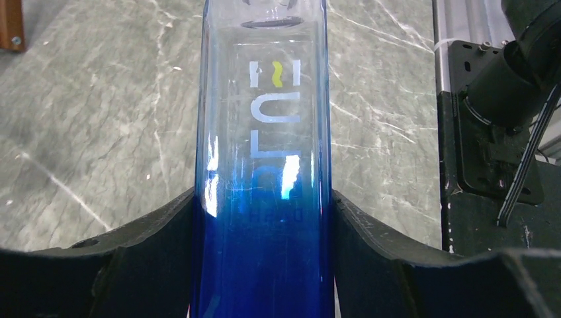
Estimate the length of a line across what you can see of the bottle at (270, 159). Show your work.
Actual size ~ 5.7 cm
Opposite edges: (196, 159), (330, 159)
Size in pixels = 330 - 196 = 134 px
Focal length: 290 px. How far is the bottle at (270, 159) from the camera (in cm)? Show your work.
Depth = focal length * actual size / size in pixels = 290 * 5.7 / 134 = 12.3 cm
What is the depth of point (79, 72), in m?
0.297
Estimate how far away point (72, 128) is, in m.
0.264
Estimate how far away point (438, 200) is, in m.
0.248
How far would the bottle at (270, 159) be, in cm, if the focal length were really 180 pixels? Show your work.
Depth = focal length * actual size / size in pixels = 180 * 5.7 / 134 = 7.7 cm
